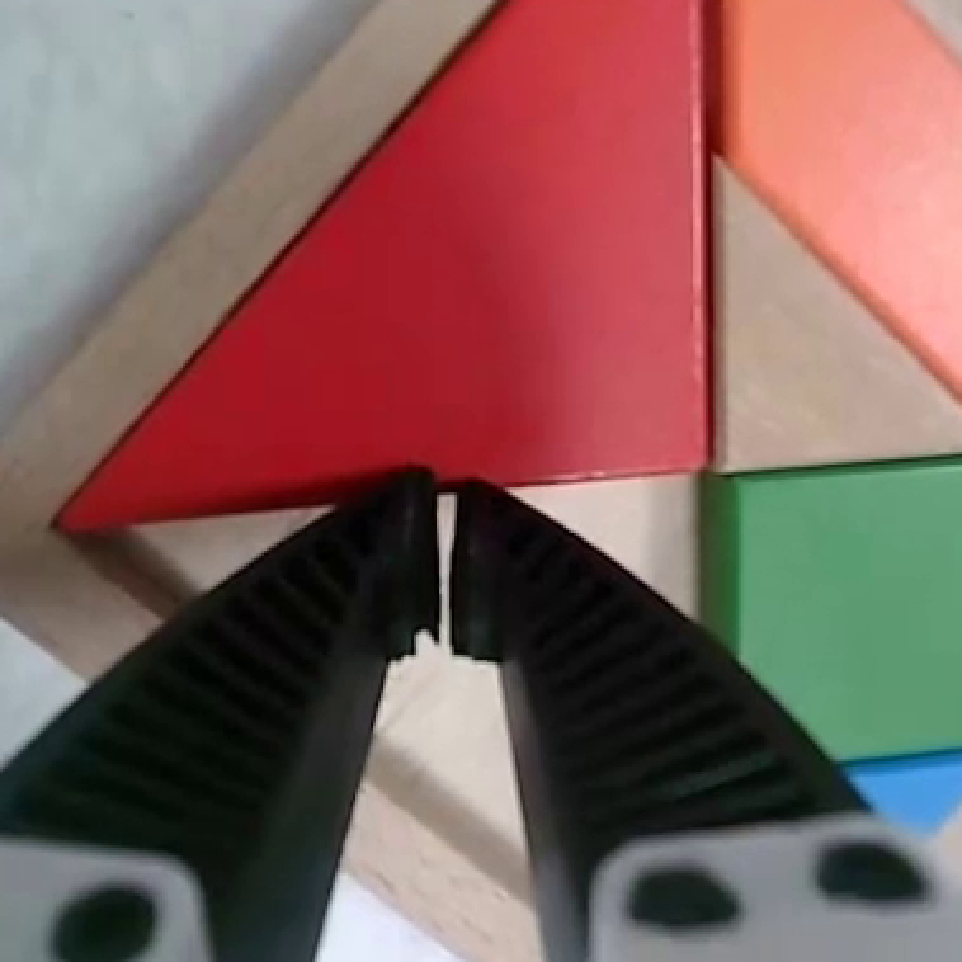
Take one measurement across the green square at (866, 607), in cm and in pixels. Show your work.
Actual span ≈ 3.5 cm
Opposite edges: (856, 466), (878, 759)
Span in the image = √((878 - 856)² + (759 - 466)²) = 294 px
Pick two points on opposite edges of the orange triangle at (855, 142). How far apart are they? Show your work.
Actual span ≈ 2.5 cm
Opposite edges: (778, 212), (953, 54)
Span in the image = √((953 - 778)² + (212 - 54)²) = 236 px
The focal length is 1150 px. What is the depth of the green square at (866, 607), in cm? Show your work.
Depth = focal length × actual span / span in the image = 1150 × 3.5 / 294 = 13.7 cm
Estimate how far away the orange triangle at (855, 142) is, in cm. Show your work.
Depth = focal length × actual span / span in the image = 1150 × 2.5 / 236 = 12.2 cm
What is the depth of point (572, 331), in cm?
12.2
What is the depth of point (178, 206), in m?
0.122
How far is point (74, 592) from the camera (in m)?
0.120
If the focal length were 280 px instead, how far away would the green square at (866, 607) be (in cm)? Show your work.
Depth = focal length × actual span / span in the image = 280 × 3.5 / 294 = 3.3 cm
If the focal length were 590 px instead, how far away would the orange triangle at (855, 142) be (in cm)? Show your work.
Depth = focal length × actual span / span in the image = 590 × 2.5 / 236 = 6.2 cm
